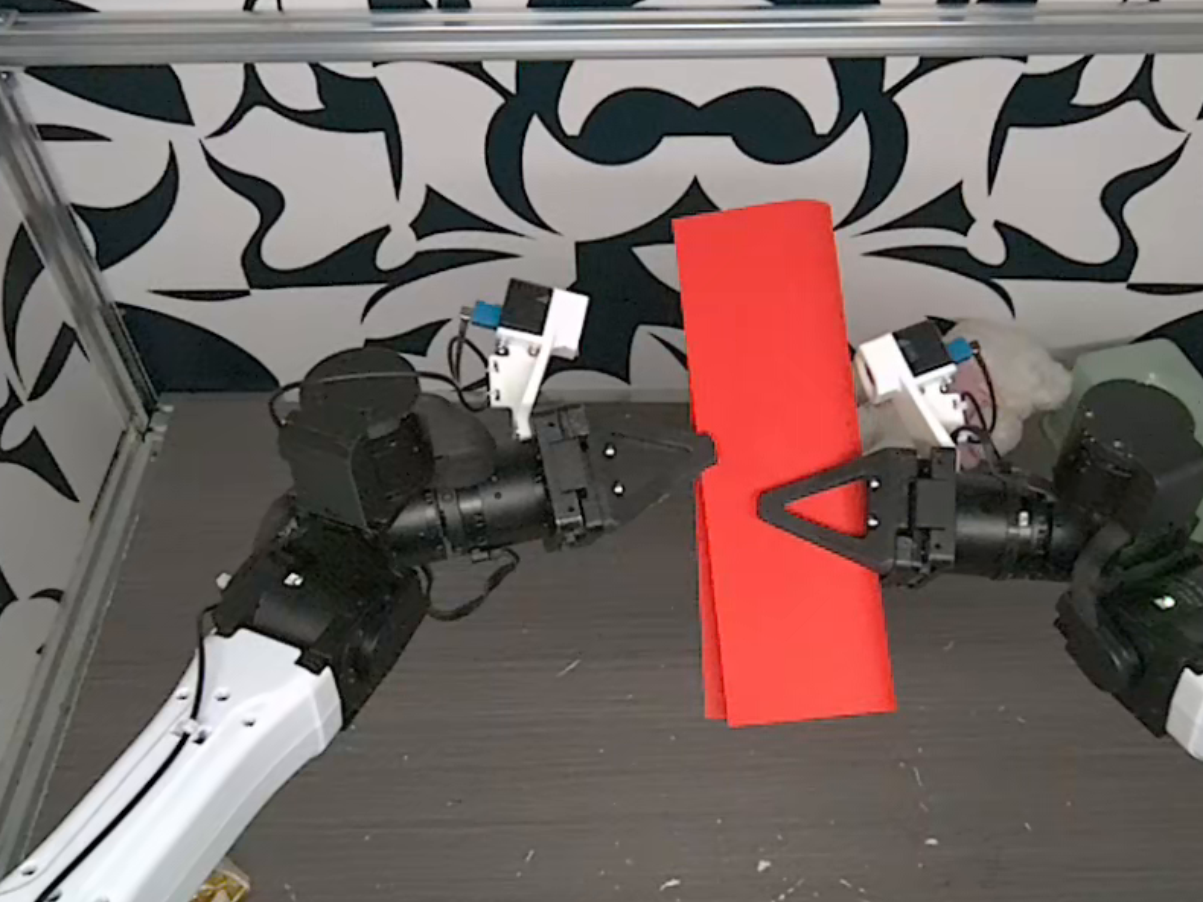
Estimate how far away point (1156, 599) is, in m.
0.58
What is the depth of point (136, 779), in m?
0.48
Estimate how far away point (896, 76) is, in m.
0.99
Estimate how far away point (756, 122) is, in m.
1.02
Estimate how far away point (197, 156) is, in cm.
103.8
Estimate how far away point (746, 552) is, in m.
0.64
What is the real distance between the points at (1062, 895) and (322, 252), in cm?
87.1
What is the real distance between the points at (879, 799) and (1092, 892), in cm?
17.3
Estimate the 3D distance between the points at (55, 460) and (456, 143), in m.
0.50
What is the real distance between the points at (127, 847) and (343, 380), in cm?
22.7
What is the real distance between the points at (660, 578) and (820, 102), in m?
0.56
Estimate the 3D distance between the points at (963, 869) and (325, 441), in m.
0.63
